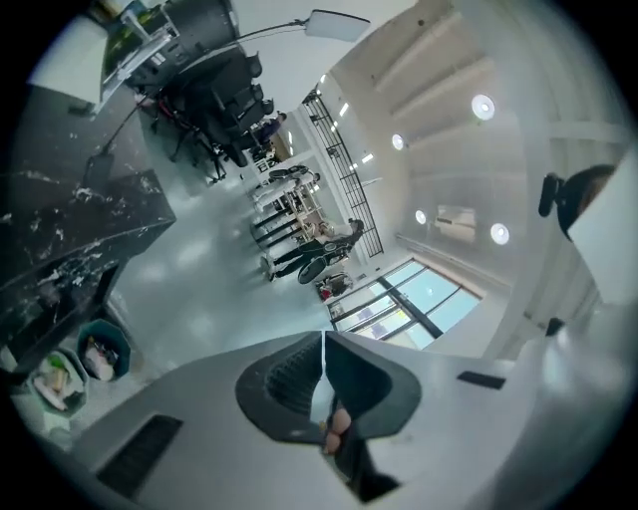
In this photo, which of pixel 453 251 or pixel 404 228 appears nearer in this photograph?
pixel 453 251

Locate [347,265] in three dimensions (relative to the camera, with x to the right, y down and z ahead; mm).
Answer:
(1266, 393, 7243)

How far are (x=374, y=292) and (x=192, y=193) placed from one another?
255.66 inches

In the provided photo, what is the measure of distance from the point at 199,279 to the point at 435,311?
6446 mm

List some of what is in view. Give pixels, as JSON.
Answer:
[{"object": "teal bin", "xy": [101, 354]}, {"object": "counter", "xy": [71, 234]}]

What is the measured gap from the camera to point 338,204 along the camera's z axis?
6013 mm

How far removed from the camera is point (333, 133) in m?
5.397

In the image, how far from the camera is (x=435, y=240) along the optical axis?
5.825 metres

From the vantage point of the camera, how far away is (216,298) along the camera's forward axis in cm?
94.1

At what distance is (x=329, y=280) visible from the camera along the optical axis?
616.1cm

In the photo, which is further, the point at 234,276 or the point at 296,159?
the point at 296,159

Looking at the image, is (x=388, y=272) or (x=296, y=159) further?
(x=388, y=272)

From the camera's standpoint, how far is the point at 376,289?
20.477 ft

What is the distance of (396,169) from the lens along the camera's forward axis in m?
5.818

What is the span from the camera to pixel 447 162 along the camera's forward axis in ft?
12.654

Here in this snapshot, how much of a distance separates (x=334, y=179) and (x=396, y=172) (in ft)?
9.752

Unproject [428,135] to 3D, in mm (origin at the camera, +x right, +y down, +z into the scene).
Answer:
(3885, -4438, 3889)

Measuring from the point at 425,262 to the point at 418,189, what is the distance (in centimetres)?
325.7
